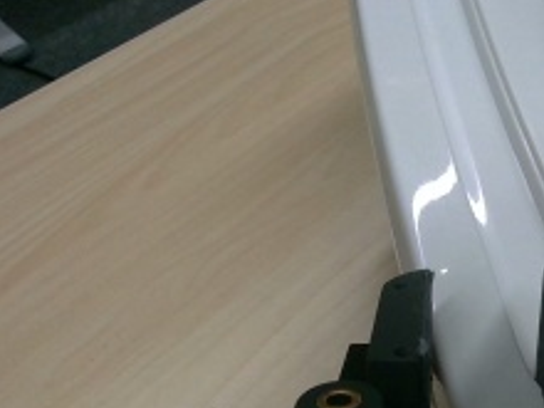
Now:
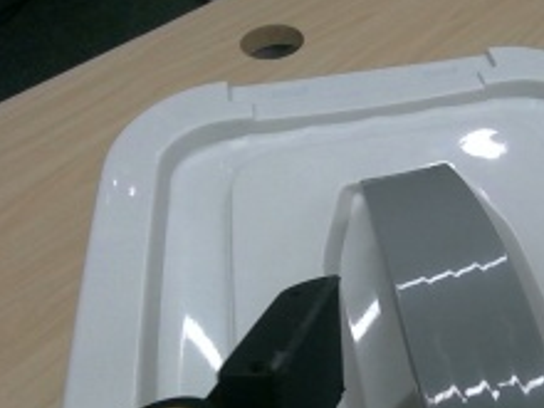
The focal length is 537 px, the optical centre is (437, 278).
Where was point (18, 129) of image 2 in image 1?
[141, 76]
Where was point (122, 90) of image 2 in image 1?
[242, 33]
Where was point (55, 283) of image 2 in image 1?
[213, 245]
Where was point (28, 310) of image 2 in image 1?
[191, 274]
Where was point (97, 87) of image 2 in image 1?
[215, 30]
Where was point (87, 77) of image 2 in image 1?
[202, 19]
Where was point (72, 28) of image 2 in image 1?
out of view
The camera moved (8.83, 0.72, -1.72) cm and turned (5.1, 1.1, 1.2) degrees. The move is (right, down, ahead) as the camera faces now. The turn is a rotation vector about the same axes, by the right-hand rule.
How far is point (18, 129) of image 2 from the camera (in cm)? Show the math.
Same point in image 1: (141, 76)
Lens distortion: too large to triangulate
Estimated depth ≈ 36.0 cm
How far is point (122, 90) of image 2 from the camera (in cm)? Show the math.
Same point in image 1: (242, 33)
Lens distortion: small
Corrected for the turn = (242, 33) rotated by (-5.1, -1.1, -1.2) degrees = (233, 91)
Disparity in x = 233 - 122 = 111 px
Pixels from centre = 233 - 437 = -204 px
Depth = (focal length · move right - pixels from centre · move ahead) / disparity = (537 · 8.83 - (-204) · (-1.72)) / 111 = (4741.71 - 350.88) / 111 = 4390.83 / 111 = 39.6 cm
